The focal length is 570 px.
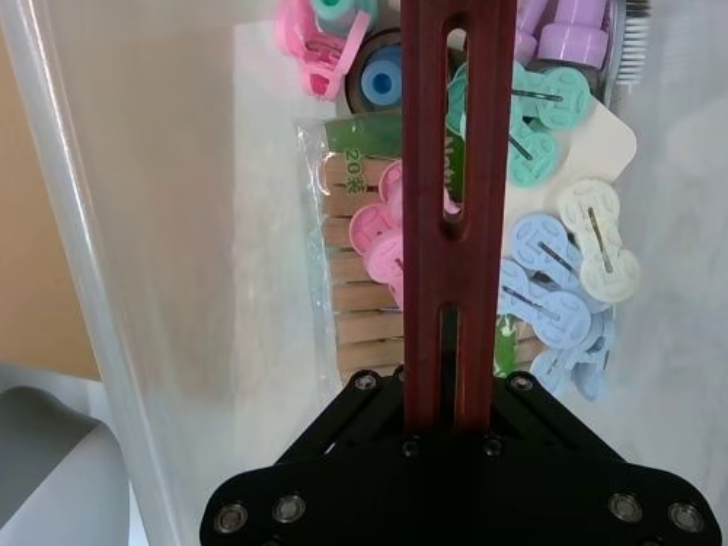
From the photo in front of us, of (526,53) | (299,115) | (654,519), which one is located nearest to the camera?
(654,519)

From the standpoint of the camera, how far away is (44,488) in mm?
440

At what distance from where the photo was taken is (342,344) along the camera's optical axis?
0.277 m

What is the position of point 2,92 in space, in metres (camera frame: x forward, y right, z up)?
(0.346, -0.214, 0.107)

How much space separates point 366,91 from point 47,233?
0.257 metres

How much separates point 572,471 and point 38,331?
0.401 meters

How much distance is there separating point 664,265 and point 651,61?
9.3 centimetres

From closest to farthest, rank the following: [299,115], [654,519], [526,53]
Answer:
1. [654,519]
2. [526,53]
3. [299,115]

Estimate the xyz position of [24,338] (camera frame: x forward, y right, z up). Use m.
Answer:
(0.417, -0.240, -0.046)

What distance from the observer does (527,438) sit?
0.130m

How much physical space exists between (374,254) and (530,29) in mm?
110

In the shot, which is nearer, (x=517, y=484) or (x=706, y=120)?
(x=517, y=484)

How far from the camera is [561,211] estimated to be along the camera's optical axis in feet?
0.790

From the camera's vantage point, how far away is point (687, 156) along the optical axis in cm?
23.9

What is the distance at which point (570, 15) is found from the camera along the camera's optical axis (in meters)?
0.215

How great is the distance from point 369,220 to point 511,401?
0.412ft

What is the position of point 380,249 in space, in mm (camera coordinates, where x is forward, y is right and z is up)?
(234, 7, 10)

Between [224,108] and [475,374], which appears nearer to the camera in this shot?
[475,374]

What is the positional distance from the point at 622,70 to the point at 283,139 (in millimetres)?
159

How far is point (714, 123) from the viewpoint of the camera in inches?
9.11

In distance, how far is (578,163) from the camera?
23.6 cm

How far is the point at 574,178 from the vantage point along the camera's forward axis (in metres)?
0.237

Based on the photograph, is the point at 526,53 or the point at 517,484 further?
the point at 526,53
